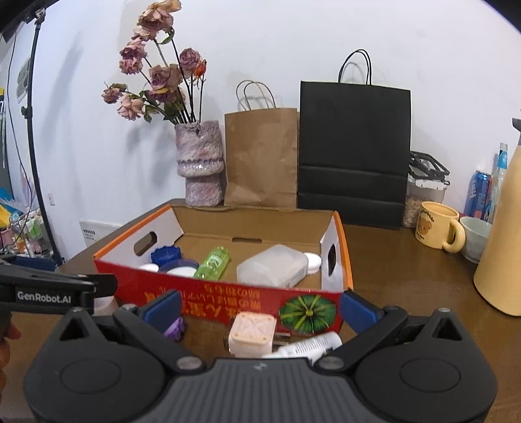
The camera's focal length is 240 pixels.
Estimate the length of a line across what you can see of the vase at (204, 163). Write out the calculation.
True size: about 12.9 cm
Edge pixels: (177, 165), (224, 162)
Size in pixels = sqrt((224 - 177)^2 + (165 - 162)^2) = 47 px
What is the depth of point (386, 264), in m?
0.388
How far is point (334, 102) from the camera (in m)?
0.461
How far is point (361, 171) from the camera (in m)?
0.501
